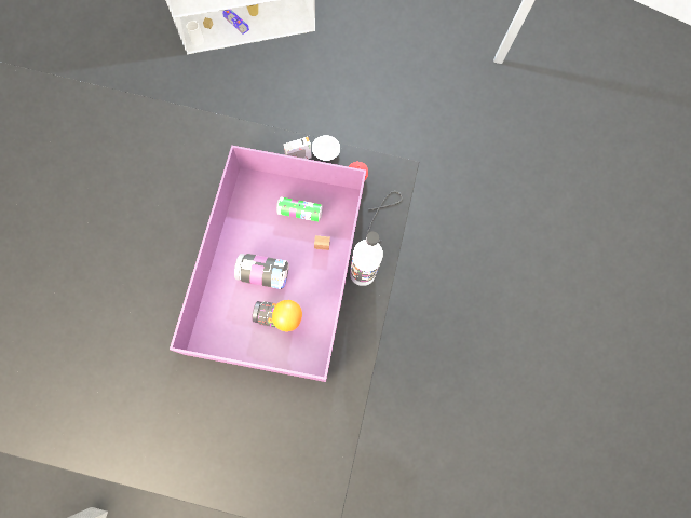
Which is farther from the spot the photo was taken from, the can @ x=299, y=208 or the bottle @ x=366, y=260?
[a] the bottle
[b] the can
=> [b] the can
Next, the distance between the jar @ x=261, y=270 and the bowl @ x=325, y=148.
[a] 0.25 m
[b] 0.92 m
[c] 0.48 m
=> [c] 0.48 m
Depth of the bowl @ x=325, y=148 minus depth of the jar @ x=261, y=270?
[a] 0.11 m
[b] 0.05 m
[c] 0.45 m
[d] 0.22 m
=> [d] 0.22 m
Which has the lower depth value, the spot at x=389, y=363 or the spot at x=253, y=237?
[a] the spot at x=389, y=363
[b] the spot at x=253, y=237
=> [b] the spot at x=253, y=237
